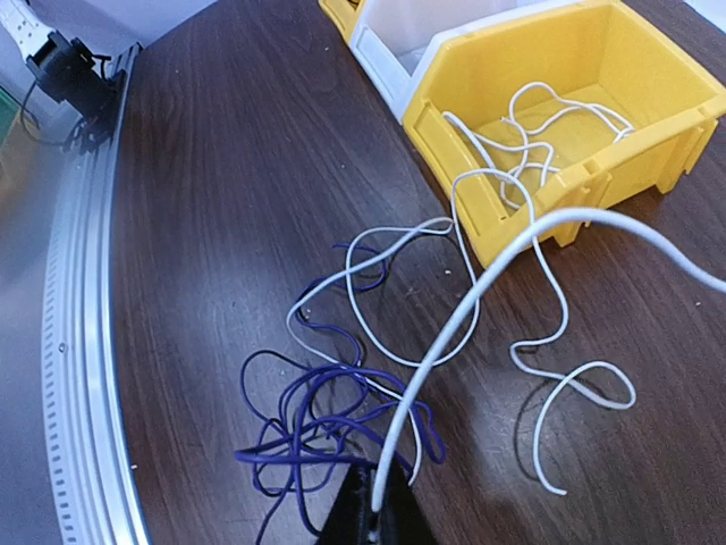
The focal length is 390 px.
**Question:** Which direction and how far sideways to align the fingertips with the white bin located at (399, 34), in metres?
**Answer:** About 0.025 metres right.

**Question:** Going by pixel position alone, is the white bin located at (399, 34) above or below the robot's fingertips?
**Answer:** The white bin located at (399, 34) appears above the robot's fingertips in the frame.

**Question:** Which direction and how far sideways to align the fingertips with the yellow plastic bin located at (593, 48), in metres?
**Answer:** About 0.162 metres right.

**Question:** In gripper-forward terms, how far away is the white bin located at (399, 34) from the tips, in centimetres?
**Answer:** About 29.6 centimetres, forward only.

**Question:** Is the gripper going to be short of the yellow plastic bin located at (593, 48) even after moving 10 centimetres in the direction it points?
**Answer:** Yes

